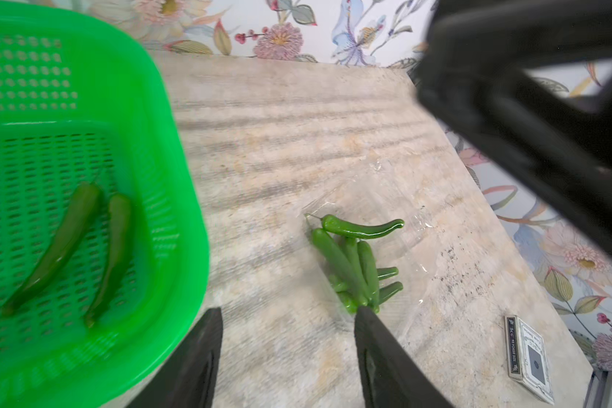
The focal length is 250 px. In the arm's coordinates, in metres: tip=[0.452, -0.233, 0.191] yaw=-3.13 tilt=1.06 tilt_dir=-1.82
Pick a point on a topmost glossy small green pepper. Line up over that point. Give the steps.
Topmost glossy small green pepper: pixel (334, 225)
Going straight down, the gripper lands at: (213, 331)
Gap right in the picture ≈ 0.121 m
Gap up in the picture ≈ 0.105 m
Picture right, in the arm's axes = (cos(yaw), sin(yaw)) = (cos(-3.13), sin(-3.13)) = (-1.000, -0.012)
Picture up, in the arm's axes = (-sin(yaw), cos(yaw)) = (0.012, -1.000)
Move = gap right × picture right + gap up × picture up = 0.121 × (-1.000, -0.012) + 0.105 × (0.012, -1.000) = (-0.120, -0.106) m
New position = tip + move = (0.452, -0.233) + (-0.120, -0.106) = (0.332, -0.339) m
Distance to move = √((-0.120)² + (-0.106)²) = 0.160 m
Lined up to begin with (within 0.02 m)? 0.160 ≥ 0.02, so no
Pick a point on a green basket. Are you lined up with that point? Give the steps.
Green basket: pixel (58, 114)
Going straight down, the gripper lands at: (213, 331)
Gap right in the picture ≈ -0.179 m
Gap up in the picture ≈ 0.172 m
Picture right, in the arm's axes = (cos(yaw), sin(yaw)) = (cos(-3.13), sin(-3.13)) = (-1.000, -0.012)
Picture up, in the arm's axes = (-sin(yaw), cos(yaw)) = (0.012, -1.000)
Move = gap right × picture right + gap up × picture up = -0.179 × (-1.000, -0.012) + 0.172 × (0.012, -1.000) = (0.181, -0.170) m
New position = tip + move = (0.452, -0.233) + (0.181, -0.170) = (0.633, -0.403) m
Distance to move = √(0.181² + (-0.170)²) = 0.248 m
Lined up (within 0.02 m)? 0.248 ≥ 0.02, so no
